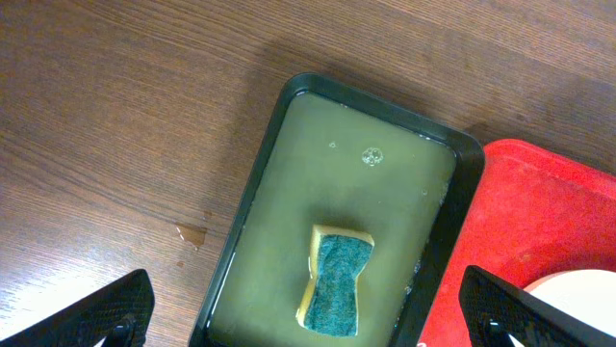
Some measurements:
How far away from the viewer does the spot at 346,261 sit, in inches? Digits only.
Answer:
10.9
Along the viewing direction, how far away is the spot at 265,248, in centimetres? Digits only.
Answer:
30.0
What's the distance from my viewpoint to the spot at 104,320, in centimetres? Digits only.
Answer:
7.3
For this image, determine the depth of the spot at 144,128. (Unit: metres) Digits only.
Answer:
0.296
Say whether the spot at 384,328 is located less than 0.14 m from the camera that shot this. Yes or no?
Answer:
no
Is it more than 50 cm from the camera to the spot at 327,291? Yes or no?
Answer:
no
